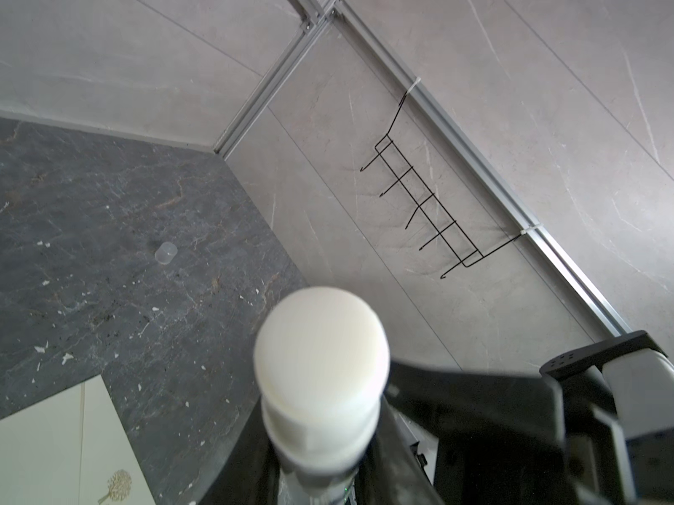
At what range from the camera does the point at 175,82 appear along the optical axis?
21.76 inches

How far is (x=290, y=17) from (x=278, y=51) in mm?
79

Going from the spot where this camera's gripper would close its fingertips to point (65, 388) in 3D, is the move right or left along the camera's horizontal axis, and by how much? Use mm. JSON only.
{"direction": "left", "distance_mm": 274}

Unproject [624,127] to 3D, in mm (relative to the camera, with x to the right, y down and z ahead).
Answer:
(517, -211, 530)

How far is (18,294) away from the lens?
11.36 inches

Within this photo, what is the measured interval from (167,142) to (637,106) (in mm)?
935

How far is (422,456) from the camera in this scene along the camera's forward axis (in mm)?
440

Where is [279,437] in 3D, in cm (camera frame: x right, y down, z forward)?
(-1.1, 3.1, 5.1)

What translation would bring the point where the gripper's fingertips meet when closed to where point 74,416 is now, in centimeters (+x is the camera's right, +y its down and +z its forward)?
(-25.7, 10.7, 17.9)

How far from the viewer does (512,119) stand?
58.4 centimetres

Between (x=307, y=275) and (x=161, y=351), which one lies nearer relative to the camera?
(x=161, y=351)

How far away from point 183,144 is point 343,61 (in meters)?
0.444

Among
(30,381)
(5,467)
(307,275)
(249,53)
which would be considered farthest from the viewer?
(307,275)

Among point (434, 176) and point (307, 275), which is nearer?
point (434, 176)

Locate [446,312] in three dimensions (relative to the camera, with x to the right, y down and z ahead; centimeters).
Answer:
(25.9, 13.3, 69.7)

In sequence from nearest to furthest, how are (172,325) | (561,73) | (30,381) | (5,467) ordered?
1. (5,467)
2. (30,381)
3. (172,325)
4. (561,73)

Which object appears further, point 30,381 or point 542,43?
point 542,43

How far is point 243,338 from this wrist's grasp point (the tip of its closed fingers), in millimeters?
432

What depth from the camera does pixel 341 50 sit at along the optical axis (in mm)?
670

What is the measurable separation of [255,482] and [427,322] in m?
0.704

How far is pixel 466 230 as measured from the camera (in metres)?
0.648

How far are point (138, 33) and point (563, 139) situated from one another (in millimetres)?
791

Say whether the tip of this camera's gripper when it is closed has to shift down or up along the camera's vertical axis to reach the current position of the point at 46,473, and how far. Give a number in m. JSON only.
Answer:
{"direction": "down", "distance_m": 0.136}

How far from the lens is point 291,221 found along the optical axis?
2.625 ft

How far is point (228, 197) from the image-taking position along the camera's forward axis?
691mm

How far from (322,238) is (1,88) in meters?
0.631

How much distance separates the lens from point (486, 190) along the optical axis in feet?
2.025
